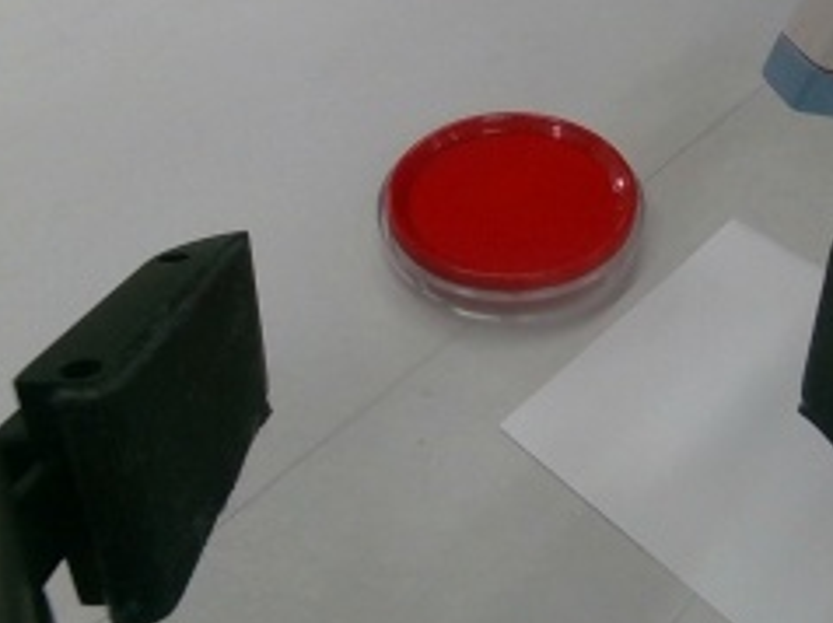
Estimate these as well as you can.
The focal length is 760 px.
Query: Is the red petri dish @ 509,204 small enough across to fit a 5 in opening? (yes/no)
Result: Yes.
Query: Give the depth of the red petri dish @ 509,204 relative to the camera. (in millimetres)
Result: The red petri dish @ 509,204 sits about 230 mm away.
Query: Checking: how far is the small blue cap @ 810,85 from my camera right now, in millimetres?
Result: Roughly 152 mm from the viewpoint.
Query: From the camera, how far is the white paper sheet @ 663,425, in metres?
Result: Around 0.196 m.
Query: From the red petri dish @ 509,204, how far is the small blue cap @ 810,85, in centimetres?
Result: 9.7 cm or so.
